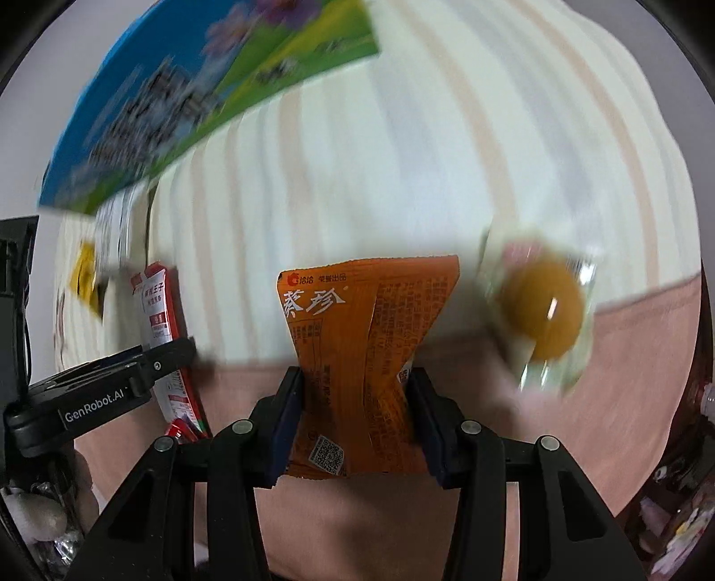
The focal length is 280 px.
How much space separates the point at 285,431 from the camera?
0.261ft

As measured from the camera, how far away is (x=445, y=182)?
11.4cm

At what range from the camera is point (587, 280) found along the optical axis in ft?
0.286

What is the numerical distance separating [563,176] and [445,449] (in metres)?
0.125

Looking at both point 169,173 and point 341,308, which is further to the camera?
point 169,173

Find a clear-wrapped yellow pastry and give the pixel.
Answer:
[543,309]

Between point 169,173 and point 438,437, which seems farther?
point 169,173

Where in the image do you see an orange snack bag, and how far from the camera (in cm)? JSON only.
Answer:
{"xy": [358, 340], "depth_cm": 9.4}

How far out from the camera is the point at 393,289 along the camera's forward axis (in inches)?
3.56

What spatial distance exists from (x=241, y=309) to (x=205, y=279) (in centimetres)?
3.7

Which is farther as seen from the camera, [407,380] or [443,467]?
[407,380]

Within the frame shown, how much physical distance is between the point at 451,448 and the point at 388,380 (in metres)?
0.035

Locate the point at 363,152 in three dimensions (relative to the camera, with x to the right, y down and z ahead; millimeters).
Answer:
(5, -77, 126)

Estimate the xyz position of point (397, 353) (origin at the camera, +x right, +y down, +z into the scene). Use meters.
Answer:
(0.015, 0.017, 0.093)

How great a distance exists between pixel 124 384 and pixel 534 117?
0.267 meters

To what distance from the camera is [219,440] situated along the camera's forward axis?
2.58 inches

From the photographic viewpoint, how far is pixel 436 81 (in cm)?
10.7

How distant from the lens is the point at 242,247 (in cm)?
15.3

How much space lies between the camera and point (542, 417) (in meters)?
0.099
